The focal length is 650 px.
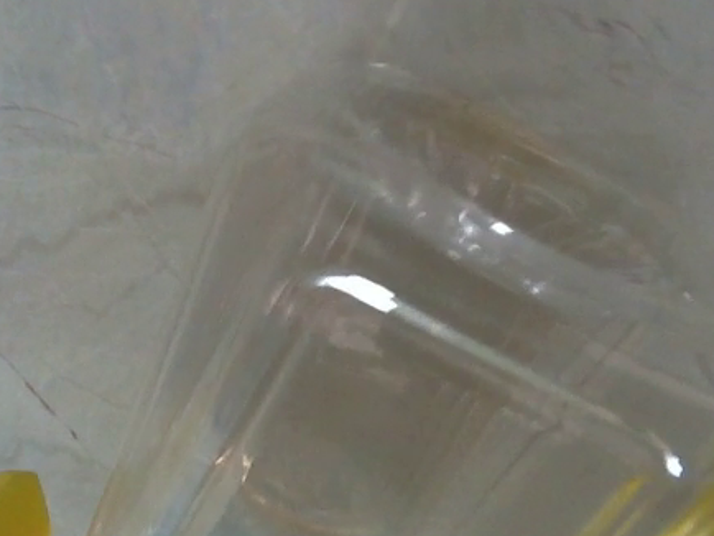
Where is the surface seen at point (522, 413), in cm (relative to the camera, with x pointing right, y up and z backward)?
(3.1, -2.7, -12.3)

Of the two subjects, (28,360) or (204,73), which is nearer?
(204,73)

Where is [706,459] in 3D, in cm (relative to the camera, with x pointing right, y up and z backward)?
(6.3, -3.4, -12.1)

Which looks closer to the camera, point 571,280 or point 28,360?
point 571,280

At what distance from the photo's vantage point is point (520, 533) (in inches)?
5.22

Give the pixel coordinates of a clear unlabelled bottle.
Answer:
(446,423)

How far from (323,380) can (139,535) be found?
2.53 inches

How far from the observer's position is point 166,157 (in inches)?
4.34

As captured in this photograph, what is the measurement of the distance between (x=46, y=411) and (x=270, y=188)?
0.076m

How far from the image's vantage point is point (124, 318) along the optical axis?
125 millimetres

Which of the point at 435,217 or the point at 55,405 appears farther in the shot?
the point at 55,405

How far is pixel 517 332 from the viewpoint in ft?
0.383

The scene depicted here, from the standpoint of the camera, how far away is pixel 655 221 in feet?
0.342

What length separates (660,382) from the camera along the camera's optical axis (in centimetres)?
11.7

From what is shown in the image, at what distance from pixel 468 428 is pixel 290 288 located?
4.3 centimetres

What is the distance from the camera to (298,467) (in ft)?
0.444

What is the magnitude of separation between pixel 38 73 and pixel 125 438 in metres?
0.078

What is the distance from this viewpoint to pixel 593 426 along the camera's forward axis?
0.122 metres
